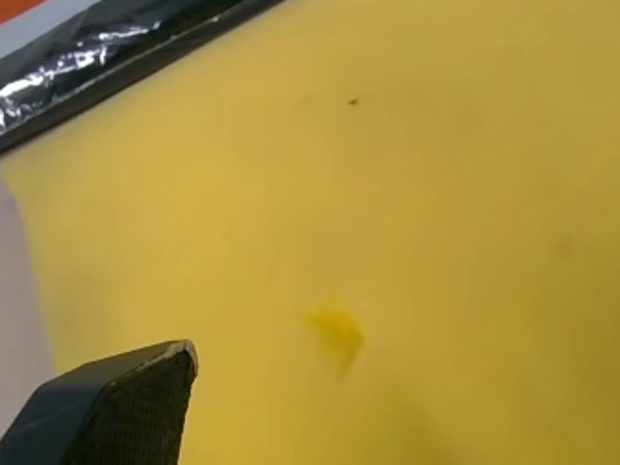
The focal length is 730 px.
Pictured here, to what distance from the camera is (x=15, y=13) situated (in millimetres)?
397

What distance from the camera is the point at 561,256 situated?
16.9cm

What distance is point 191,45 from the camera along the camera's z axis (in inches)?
13.85

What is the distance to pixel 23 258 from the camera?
0.934ft

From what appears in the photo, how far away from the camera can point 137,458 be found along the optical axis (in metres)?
0.078

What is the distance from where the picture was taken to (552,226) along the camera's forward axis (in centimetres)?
17.7

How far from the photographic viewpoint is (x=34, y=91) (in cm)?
35.4

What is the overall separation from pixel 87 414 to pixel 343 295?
0.126m

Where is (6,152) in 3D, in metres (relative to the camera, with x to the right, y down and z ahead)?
(-0.141, -0.037, 0.357)

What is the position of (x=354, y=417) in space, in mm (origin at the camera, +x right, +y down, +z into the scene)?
(10, 41, 160)

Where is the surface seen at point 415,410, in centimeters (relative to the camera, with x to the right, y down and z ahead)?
(2.3, 3.8, 15.5)

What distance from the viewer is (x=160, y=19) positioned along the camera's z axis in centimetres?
35.2

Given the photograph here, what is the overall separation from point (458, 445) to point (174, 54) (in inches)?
10.28

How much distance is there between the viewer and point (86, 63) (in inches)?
13.85
